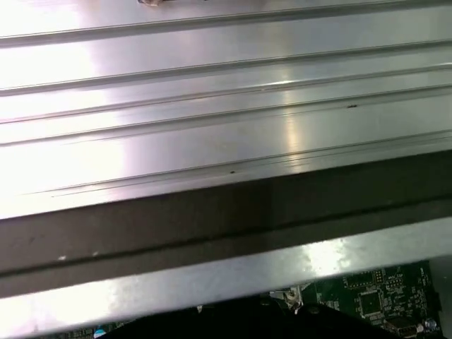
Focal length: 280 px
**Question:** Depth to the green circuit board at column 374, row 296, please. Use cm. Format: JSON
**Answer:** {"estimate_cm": 20.0}

